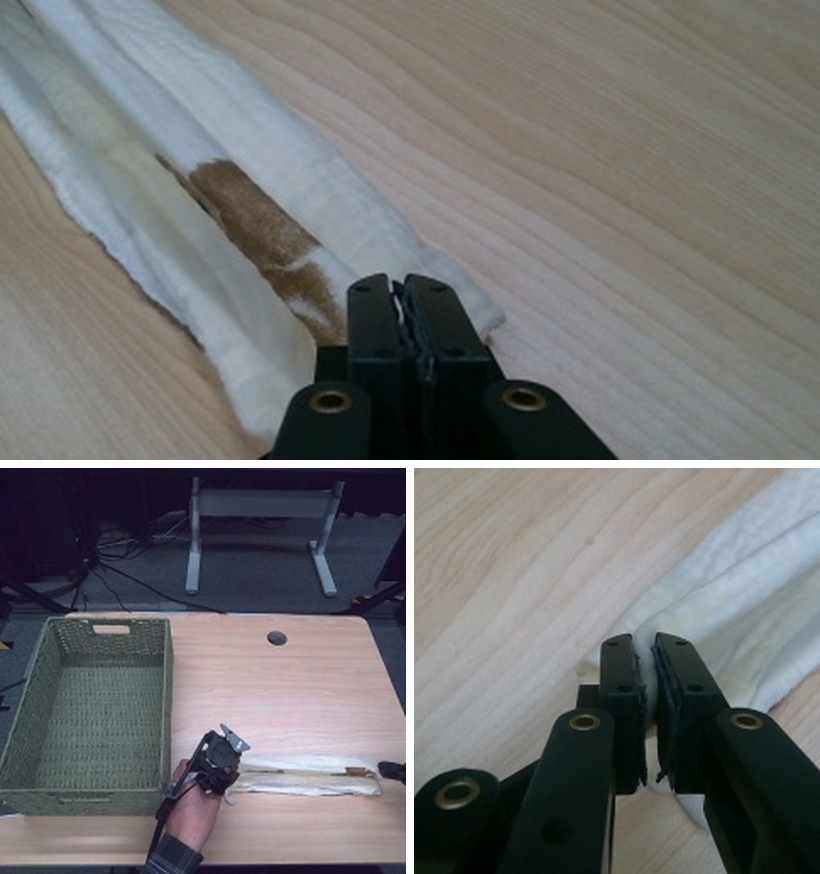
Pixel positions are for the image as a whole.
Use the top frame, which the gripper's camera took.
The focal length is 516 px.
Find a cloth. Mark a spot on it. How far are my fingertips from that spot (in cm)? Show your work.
Where the fingertips would meet: at (394, 310), depth ≈ 11.2 cm
Cloth: at (147, 151), depth ≈ 18.4 cm
Ahead = object depth - fingertip depth = 18.4 - 11.2 = 7.2 cm
Right of the fingertips ≈ -8.3 cm
Down from the fingertips ≈ -5.3 cm
Distance = √(ahead² + right² + down²) = √(7.2² + (-8.3)² + (-5.3)²) = 12.2 cm
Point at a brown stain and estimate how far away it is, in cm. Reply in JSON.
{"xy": [246, 215], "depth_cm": 16.7}
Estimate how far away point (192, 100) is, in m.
0.194
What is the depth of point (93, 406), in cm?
14.4
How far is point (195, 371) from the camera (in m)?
0.148
